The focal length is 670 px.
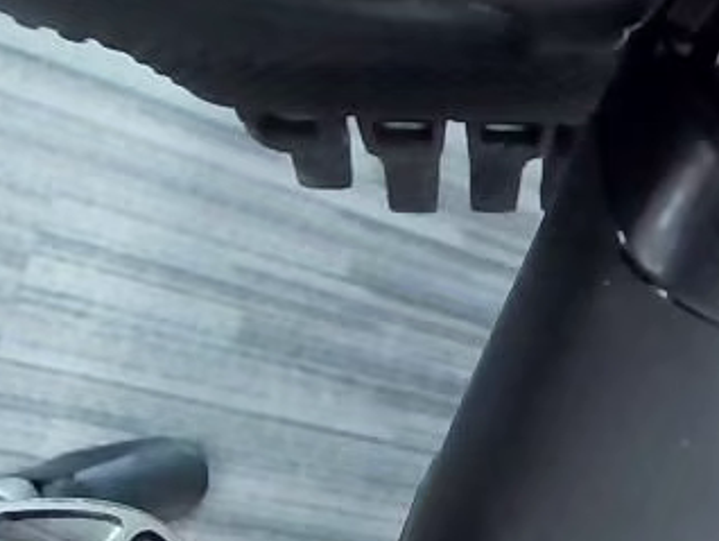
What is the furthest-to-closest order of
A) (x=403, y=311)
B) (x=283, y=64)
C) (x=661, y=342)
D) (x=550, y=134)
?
(x=403, y=311), (x=550, y=134), (x=283, y=64), (x=661, y=342)

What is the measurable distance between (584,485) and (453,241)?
0.614 meters

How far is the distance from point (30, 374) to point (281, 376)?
0.586 feet

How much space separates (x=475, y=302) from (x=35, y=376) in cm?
36.1

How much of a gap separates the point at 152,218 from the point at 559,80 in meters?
0.569

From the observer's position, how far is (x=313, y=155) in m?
0.131

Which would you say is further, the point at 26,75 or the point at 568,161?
the point at 26,75

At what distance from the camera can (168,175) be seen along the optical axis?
0.623m

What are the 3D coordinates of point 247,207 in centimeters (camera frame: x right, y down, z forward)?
(-9.3, -5.3, 62.8)

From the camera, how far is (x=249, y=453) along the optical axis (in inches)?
23.07

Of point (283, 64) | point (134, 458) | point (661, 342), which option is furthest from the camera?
point (134, 458)

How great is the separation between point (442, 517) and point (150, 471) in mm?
529

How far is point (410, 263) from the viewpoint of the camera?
64.4cm

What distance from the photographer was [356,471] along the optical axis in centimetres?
59.6

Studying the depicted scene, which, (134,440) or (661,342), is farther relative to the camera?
(134,440)

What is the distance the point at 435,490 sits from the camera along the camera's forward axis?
0.216ft

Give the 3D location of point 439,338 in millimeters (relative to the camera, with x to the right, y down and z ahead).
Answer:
(74, 64, 635)

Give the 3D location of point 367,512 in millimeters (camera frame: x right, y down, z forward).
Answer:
(6, 212, 591)

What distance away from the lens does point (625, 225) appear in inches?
1.85

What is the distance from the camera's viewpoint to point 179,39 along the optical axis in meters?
0.069

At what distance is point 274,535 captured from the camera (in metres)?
0.576

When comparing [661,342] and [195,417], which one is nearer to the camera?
[661,342]

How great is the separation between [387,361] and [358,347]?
0.096ft
